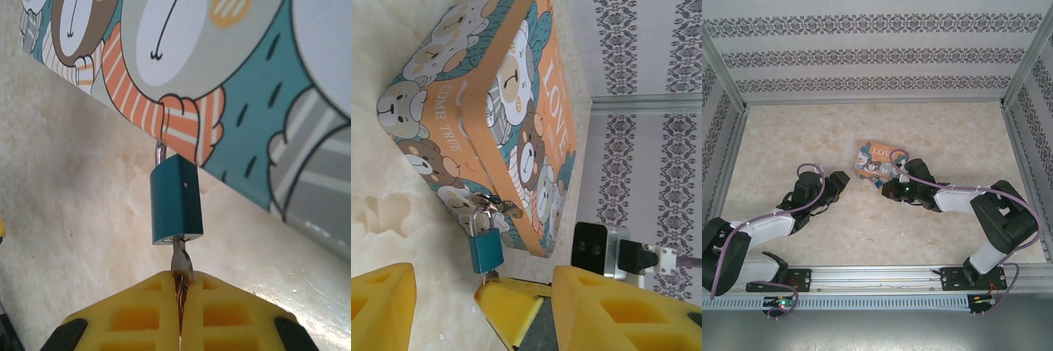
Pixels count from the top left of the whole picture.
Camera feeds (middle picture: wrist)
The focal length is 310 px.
Relative to the gripper's fingertips, the glossy box at (494, 109) is positioned 0.2 inches to the right, 1.2 inches up and 3.1 inches forward.
